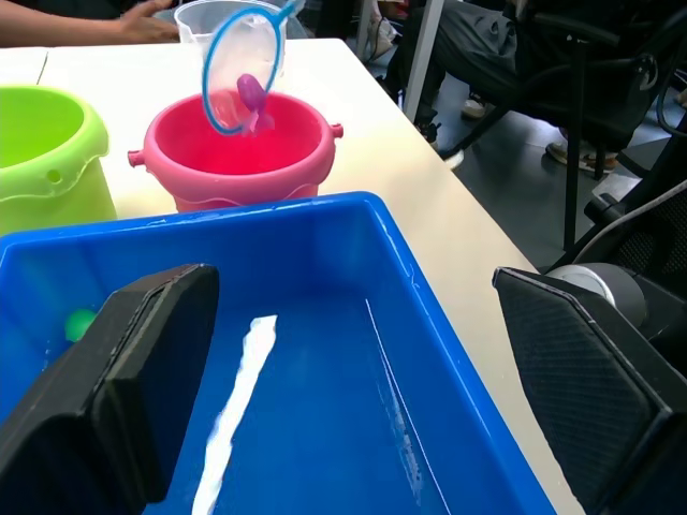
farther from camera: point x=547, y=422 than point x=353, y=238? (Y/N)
N

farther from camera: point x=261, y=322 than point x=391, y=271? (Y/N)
Y

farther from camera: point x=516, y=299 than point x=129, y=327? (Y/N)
Y

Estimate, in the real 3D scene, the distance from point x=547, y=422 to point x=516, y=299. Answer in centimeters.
2.5 centimeters

